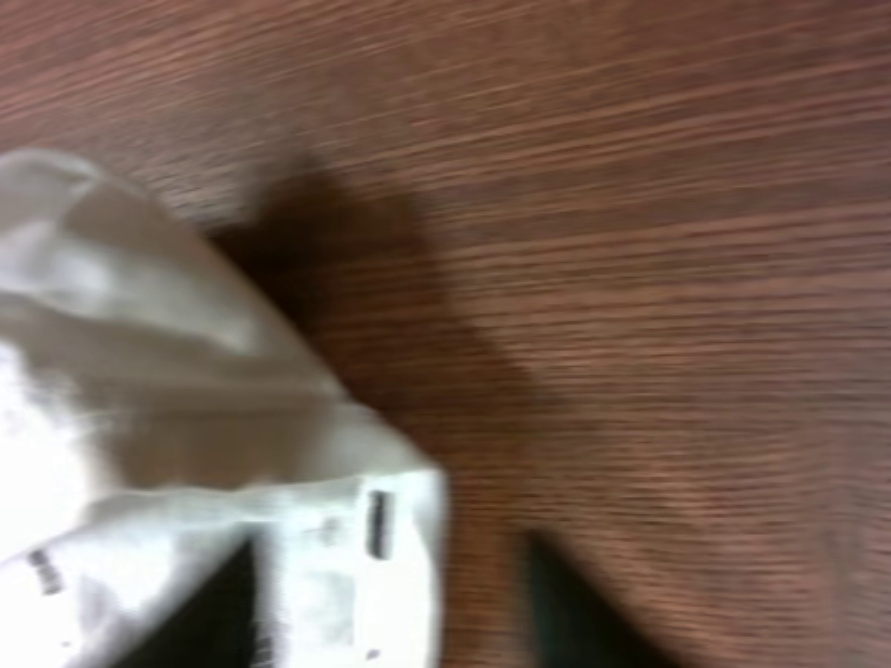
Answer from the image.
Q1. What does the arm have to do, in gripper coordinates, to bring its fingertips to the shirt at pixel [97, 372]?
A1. left 4.8 cm, up 2.7 cm, forward 0.9 cm

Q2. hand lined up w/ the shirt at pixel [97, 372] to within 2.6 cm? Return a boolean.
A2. false

